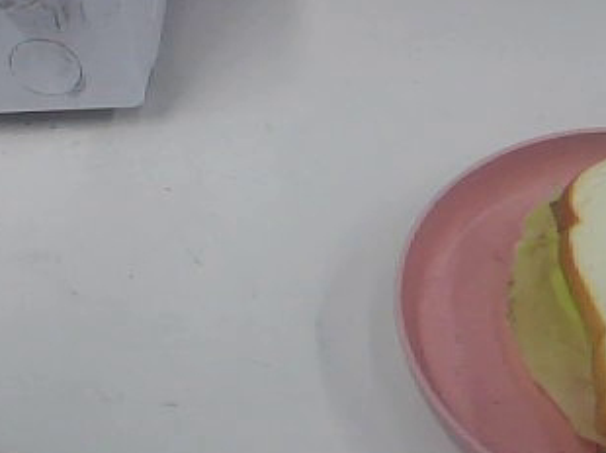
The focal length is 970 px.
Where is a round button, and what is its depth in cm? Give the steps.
Location: (45, 67)
Endpoints: (10, 67), (81, 67)
Span in the image = 81 - 10 = 71 px
Real span ~ 3.6 cm
Depth = focal length * real span / span in the image = 970 * 3.6 / 71 = 49.2 cm
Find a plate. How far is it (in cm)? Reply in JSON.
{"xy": [479, 389], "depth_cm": 40.8}
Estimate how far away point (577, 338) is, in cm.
39.1
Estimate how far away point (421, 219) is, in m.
0.439
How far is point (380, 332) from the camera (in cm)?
43.9
